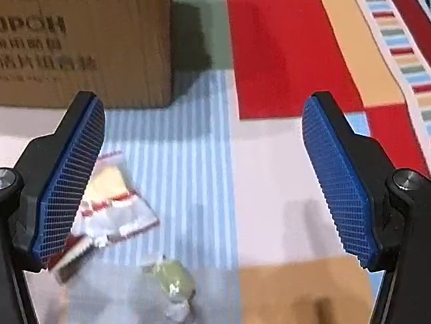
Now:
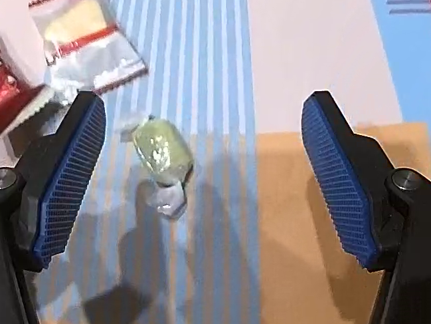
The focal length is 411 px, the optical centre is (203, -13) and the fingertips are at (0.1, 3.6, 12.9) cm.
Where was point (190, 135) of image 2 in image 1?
[193, 269]
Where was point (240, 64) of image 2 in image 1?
[228, 216]
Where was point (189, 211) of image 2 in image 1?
[193, 321]
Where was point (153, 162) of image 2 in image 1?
[167, 287]
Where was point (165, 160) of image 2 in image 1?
[175, 286]
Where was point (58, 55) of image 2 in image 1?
[92, 211]
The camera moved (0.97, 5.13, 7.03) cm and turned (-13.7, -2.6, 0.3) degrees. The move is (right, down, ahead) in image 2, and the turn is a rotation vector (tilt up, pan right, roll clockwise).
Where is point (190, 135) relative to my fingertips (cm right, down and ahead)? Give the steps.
Match in image 1: (193, 269)
Lens distortion: too large to triangulate
Depth ≈ 16.6 cm
Right of the camera ≈ -0.5 cm
Down from the camera ≈ 6.3 cm
From the fingertips = (right, down, depth) − fingertips = (-0.5, 6.3, 16.6) − (0.1, 3.6, 12.9) = (-0.6, 2.7, 3.7) cm
Would closing now pinch that exact spot? no
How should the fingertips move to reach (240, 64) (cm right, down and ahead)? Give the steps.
Match in image 1: (228, 216)
Lens distortion: too large to triangulate
Depth ≈ 18.9 cm
Right of the camera = (x − centre x) × depth / focal length = (240 − 203) × 18.9 / 411 = 1.7 cm
Down from the camera = (y − centre y) × depth / focal length = (64 − (-13)) × 18.9 / 411 = 3.5 cm
From the fingertips = (right, down, depth) − fingertips = (1.7, 3.5, 18.9) − (0.1, 3.6, 12.9) = (1.6, -0.1, 6.0) cm
Would closing now pinch that exact spot? no
